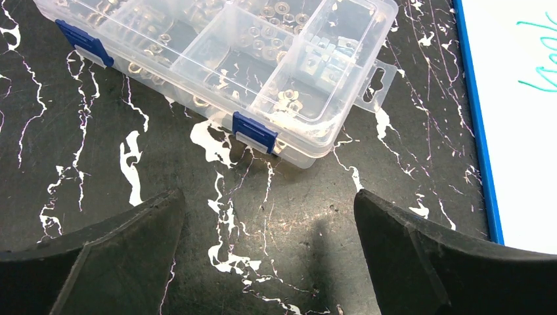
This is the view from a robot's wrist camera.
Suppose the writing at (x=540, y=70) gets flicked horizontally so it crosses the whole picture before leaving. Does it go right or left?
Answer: left
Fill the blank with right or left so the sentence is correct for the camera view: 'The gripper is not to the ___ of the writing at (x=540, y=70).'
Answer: right
